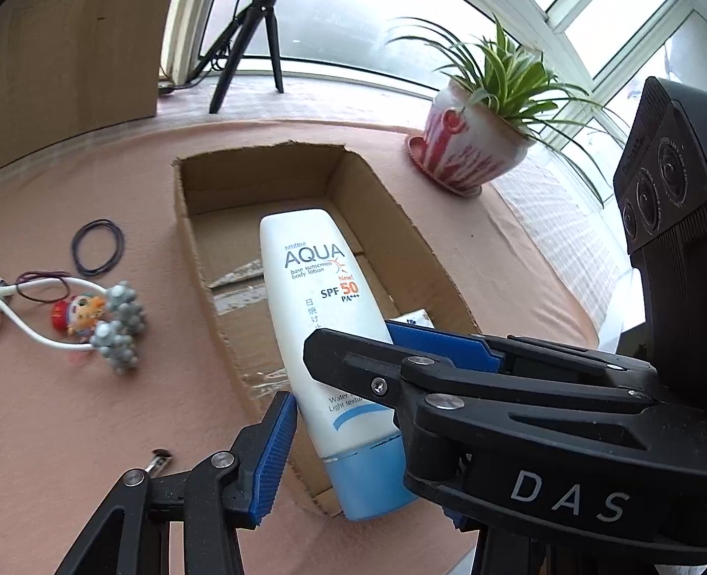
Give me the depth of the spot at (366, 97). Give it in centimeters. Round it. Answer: 56
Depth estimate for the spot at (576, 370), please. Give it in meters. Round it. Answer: 0.09
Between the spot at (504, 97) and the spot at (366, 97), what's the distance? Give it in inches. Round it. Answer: 12
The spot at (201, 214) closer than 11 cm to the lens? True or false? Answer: False.
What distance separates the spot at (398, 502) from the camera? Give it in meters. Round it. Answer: 0.10
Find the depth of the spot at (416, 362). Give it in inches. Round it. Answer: 3
